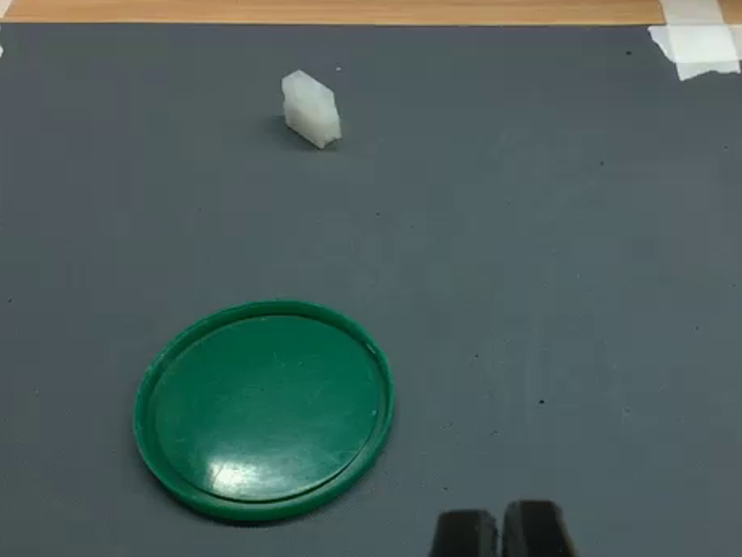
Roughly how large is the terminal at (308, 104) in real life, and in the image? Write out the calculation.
Real span ≈ 3.5 cm
Edges: (299, 69), (320, 148)
Apparent span = √((320 - 299)² + (148 - 69)²) = 82 px
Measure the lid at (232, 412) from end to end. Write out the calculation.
Real span ≈ 8.5 cm
Edges: (134, 412), (393, 412)
Apparent span = 393 - 134 = 259 px
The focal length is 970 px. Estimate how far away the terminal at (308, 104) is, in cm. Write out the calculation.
Distance = focal length × real span / apparent span = 970 × 3.5 / 82 = 41.4 cm
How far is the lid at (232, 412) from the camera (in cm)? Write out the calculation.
Distance = focal length × real span / apparent span = 970 × 8.5 / 259 = 31.8 cm
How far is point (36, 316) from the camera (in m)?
0.36
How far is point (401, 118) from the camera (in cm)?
42.9
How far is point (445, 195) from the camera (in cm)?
39.7
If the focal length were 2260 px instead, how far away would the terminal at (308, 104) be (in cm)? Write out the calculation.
Distance = focal length × real span / apparent span = 2260 × 3.5 / 82 = 96.5 cm
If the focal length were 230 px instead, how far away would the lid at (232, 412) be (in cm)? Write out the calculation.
Distance = focal length × real span / apparent span = 230 × 8.5 / 259 = 7.5 cm
